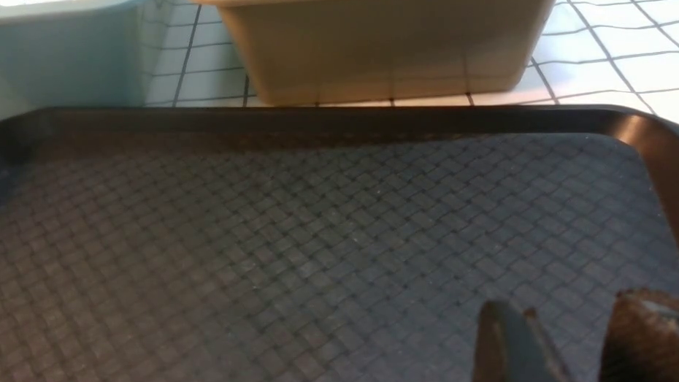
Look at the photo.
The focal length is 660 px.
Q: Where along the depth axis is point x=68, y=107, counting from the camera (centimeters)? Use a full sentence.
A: Point x=68, y=107 appears at a camera distance of 40.4 cm.
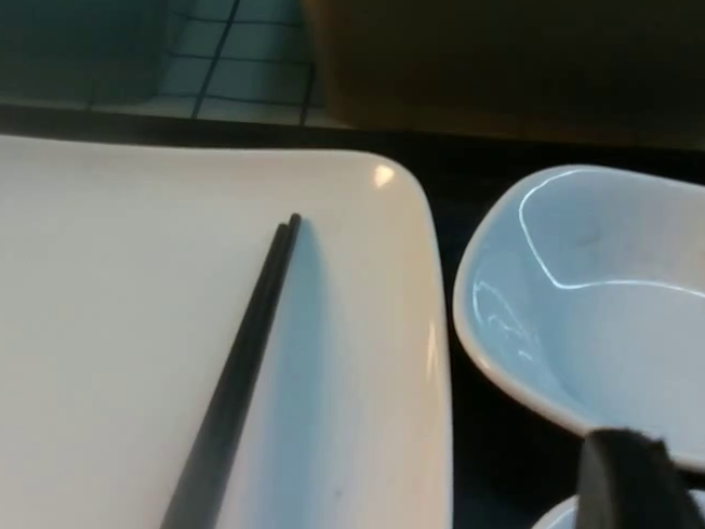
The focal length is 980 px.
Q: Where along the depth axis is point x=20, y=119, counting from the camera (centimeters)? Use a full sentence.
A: Point x=20, y=119 appears at a camera distance of 40.1 cm.
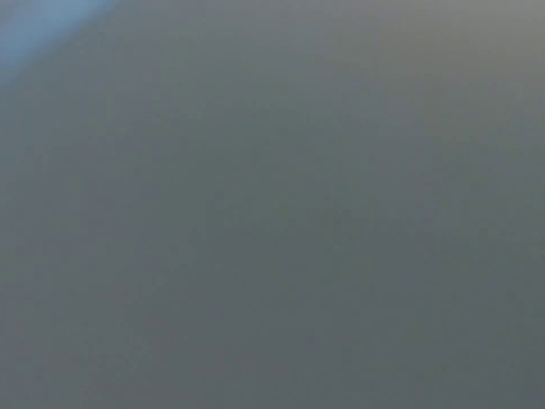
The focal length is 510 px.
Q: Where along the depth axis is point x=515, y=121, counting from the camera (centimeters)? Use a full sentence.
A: Point x=515, y=121 appears at a camera distance of 22.6 cm.
